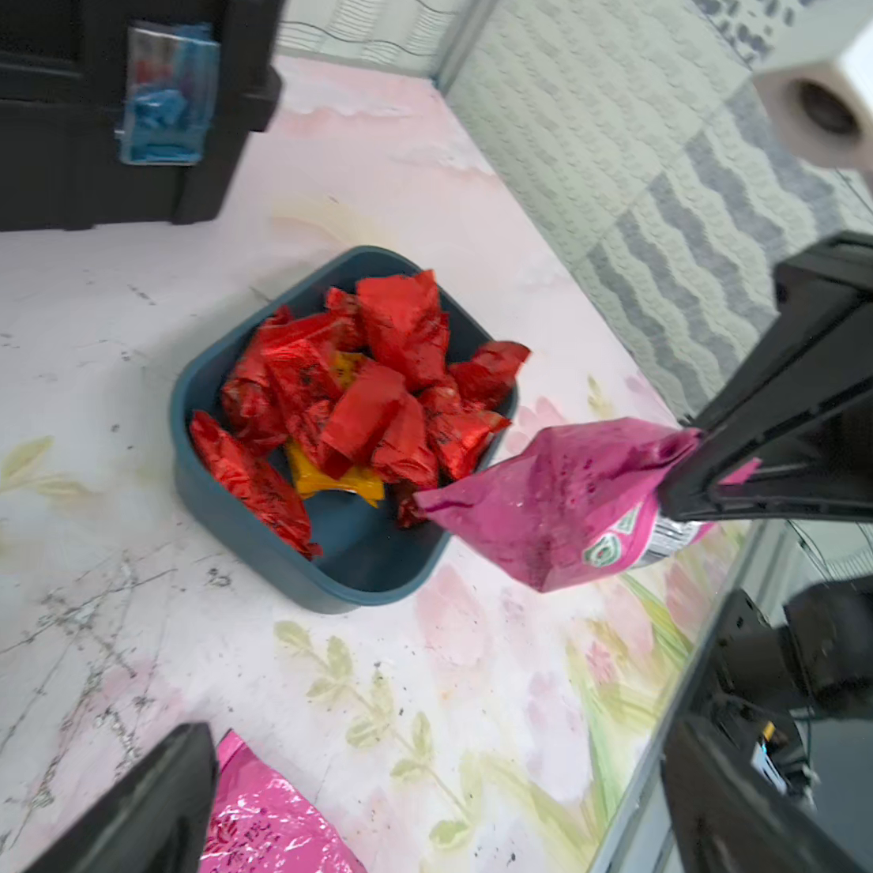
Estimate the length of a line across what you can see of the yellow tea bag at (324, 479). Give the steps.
Physical size: about 6.0 cm
Endpoints: (289, 466), (380, 501)
Size in the image = sqrt((380 - 289)^2 + (501 - 466)^2) = 97 px
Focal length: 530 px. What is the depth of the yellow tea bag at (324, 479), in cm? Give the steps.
Depth = focal length * physical size / size in the image = 530 * 6.0 / 97 = 32.8 cm
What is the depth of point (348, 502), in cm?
36.3
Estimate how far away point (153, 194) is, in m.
0.35
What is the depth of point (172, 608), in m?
0.28
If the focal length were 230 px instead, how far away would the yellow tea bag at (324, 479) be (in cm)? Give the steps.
Depth = focal length * physical size / size in the image = 230 * 6.0 / 97 = 14.2 cm
